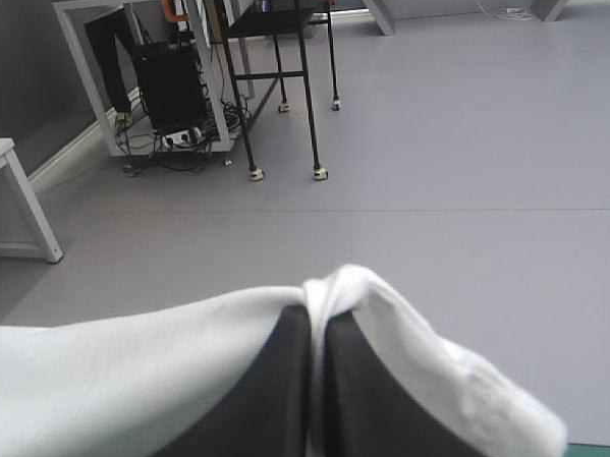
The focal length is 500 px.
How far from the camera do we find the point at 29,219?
2152mm

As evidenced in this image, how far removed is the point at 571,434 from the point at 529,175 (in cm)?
132.8

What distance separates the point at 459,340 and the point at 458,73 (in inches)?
94.70

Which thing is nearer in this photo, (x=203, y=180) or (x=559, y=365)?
(x=559, y=365)

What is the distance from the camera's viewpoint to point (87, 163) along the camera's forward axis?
10.002ft

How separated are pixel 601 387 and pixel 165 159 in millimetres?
2425

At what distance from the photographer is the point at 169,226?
94.31 inches

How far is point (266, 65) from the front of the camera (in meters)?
3.40

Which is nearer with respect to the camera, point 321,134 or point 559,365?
point 559,365

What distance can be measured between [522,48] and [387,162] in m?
1.90

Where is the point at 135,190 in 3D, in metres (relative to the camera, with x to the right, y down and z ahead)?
(-0.908, -0.204, 2.717)

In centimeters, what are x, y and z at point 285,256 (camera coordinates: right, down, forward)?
(-8.0, 11.8, 209.7)

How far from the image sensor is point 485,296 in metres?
1.77

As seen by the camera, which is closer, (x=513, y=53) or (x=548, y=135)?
(x=548, y=135)

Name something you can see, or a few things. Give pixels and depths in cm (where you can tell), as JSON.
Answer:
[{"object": "white T-shirt", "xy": [119, 387]}, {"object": "black metal-legged stand", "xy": [276, 19], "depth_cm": 237.3}, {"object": "black equipment case", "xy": [170, 86], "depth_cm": 267.8}]

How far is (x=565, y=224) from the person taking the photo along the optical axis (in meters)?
2.04

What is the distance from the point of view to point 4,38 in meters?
2.52

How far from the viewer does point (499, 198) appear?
2233 mm
